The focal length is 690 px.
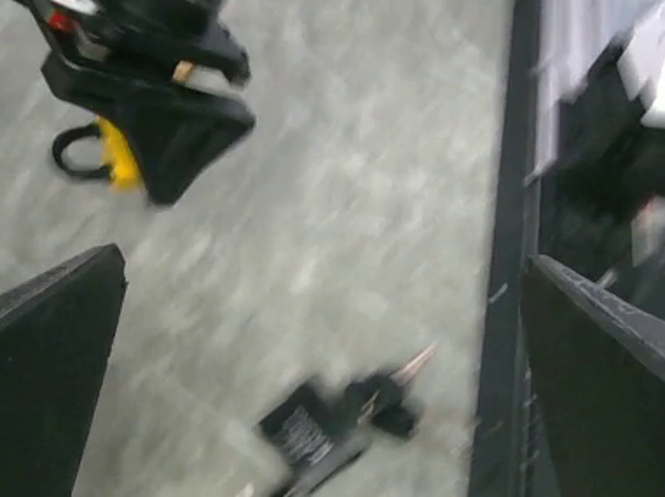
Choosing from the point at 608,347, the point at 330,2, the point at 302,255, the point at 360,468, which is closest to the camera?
the point at 608,347

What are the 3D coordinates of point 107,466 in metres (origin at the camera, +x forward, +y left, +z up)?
(0.426, 0.135, -0.130)

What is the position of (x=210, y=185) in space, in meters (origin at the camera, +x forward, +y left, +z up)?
(0.518, 0.092, 0.048)

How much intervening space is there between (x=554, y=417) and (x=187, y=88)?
0.773 feet

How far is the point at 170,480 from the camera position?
42.6 centimetres

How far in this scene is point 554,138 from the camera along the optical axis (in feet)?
1.876

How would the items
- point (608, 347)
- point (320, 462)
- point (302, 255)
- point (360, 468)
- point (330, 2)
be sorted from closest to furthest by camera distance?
point (608, 347) < point (320, 462) < point (360, 468) < point (302, 255) < point (330, 2)

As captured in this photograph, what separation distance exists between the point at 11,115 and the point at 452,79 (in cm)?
36.5

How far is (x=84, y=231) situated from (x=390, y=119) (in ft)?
0.836

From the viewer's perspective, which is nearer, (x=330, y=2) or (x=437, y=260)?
(x=437, y=260)

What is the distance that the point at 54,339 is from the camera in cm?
11.8

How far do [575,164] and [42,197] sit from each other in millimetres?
403

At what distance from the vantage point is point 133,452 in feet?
1.413

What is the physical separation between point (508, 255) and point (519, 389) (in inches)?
4.02

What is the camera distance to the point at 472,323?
0.491 metres

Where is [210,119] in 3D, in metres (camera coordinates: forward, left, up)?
(0.322, 0.058, 0.062)

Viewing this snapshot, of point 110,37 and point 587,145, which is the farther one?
point 587,145

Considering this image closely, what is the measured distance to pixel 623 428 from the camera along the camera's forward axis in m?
0.094

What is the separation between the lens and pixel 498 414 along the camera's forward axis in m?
0.469

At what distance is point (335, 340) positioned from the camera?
0.475 metres

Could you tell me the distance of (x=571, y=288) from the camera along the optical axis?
4.63 inches

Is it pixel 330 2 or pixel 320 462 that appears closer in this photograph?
pixel 320 462

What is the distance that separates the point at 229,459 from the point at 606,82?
34.7 centimetres
